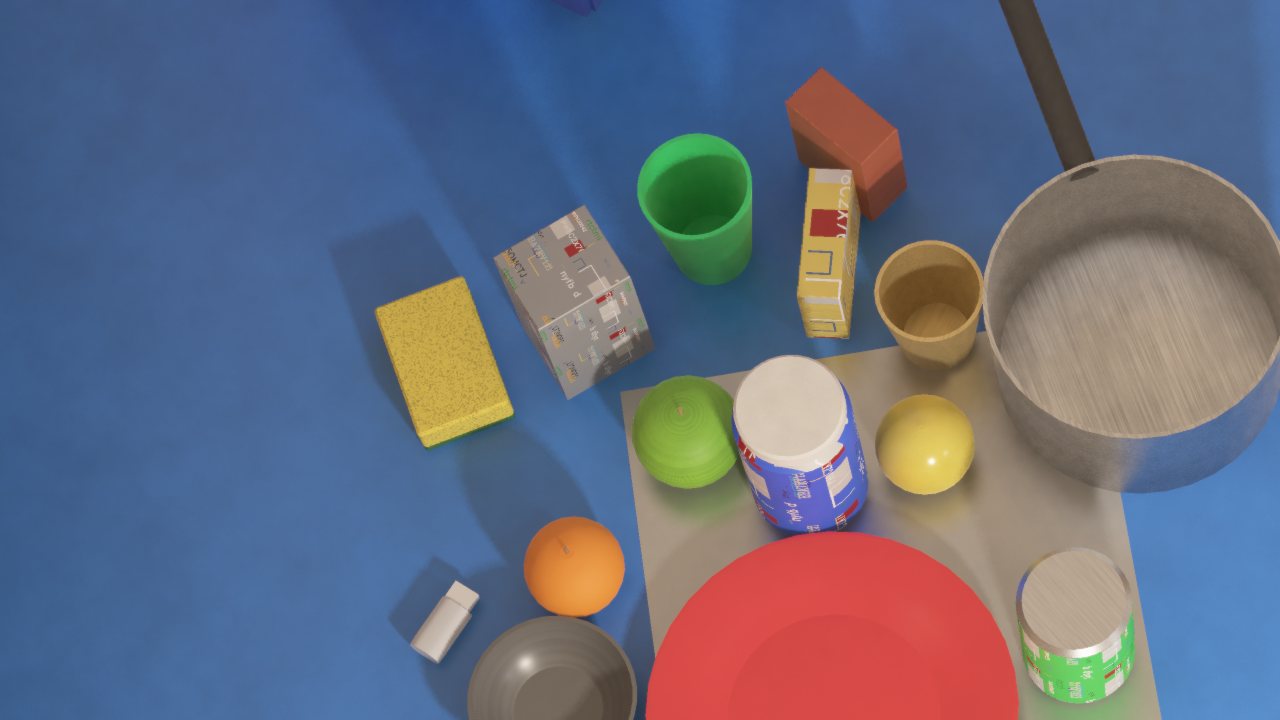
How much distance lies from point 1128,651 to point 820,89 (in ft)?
1.433

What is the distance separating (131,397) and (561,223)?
0.355 meters

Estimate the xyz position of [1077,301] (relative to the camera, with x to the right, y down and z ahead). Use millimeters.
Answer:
(299, -40, 2713)

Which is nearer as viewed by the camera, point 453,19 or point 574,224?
point 574,224

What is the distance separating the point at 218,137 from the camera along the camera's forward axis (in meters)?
2.851

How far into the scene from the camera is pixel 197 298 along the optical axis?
2807mm

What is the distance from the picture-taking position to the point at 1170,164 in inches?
103.28

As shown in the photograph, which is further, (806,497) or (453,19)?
(453,19)

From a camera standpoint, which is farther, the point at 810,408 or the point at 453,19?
the point at 453,19

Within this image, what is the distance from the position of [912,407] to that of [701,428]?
0.462ft

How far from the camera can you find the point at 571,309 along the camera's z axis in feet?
8.602

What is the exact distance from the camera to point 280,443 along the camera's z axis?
275.8cm

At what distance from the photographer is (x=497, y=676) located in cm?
265.7

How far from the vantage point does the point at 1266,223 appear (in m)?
2.596

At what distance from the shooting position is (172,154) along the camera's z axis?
285.1 cm

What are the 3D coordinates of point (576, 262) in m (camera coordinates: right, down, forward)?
(-0.042, -0.065, 2.634)

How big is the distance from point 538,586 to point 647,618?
0.274 feet
